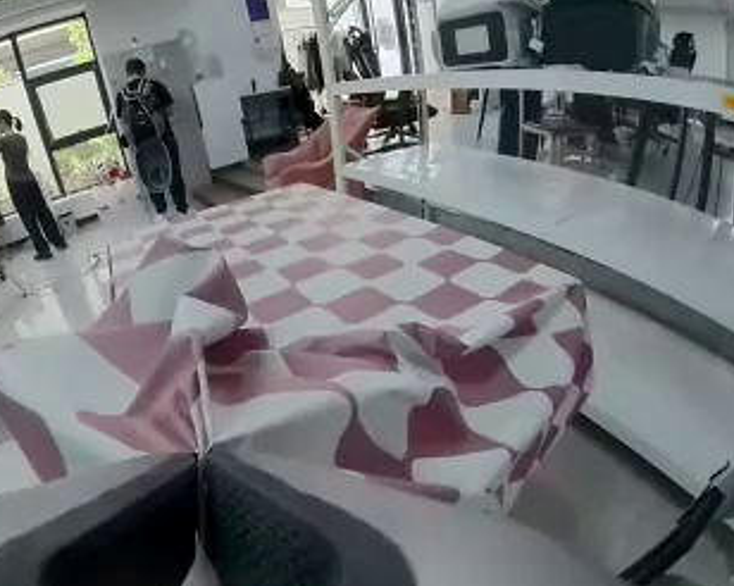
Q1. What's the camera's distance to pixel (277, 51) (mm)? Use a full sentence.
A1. Along the camera's viewing axis, pixel (277, 51) is 4094 millimeters out.

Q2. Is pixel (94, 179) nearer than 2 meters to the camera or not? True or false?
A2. False.

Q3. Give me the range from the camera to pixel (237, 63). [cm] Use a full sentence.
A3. Measured from the camera, pixel (237, 63) is 378 centimeters away.

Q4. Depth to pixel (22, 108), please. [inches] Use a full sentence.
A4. From the lens, pixel (22, 108) is about 97 inches away.

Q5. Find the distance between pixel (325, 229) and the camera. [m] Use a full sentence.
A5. Pixel (325, 229) is at a depth of 0.74 meters.

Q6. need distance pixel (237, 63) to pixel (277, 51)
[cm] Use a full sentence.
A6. From pixel (237, 63) to pixel (277, 51) it is 63 centimeters.

